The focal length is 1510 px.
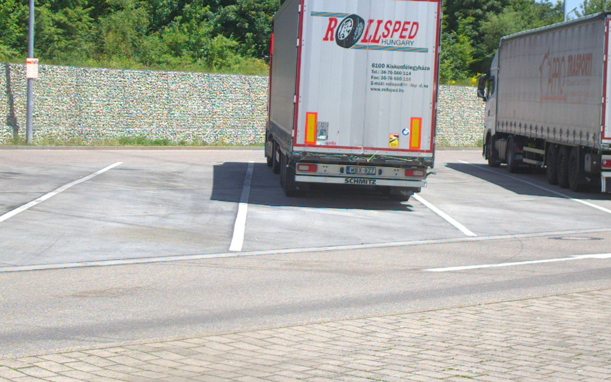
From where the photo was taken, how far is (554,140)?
4157 centimetres

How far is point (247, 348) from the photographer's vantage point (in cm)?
951

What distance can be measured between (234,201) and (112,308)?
1450cm

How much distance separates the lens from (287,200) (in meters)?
28.0

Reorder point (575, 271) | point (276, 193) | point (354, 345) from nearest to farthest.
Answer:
point (354, 345) < point (575, 271) < point (276, 193)

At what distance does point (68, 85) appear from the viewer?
4958 cm

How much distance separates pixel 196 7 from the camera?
188 ft

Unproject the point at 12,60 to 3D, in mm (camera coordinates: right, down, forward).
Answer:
(-9611, -4236, 49139)

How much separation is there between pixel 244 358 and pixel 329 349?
0.69 m

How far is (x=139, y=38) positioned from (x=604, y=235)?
33728 millimetres

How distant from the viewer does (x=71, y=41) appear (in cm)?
5198

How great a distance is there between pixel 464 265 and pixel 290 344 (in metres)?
8.07

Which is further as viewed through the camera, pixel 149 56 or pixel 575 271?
pixel 149 56

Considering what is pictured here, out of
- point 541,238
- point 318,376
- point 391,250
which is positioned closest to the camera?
point 318,376

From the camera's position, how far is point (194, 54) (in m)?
56.7

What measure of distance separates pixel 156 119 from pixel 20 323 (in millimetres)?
40884

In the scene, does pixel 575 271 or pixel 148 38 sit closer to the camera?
pixel 575 271

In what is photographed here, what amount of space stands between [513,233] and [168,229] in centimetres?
539

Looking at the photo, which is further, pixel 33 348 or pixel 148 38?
pixel 148 38

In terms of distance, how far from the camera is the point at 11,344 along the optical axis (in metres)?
10.3

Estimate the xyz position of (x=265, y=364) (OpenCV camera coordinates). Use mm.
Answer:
(-240, 1022, 8974)

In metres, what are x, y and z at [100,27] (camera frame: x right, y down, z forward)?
(-7.34, -5.81, 53.83)

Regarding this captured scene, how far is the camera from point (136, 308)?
1255cm
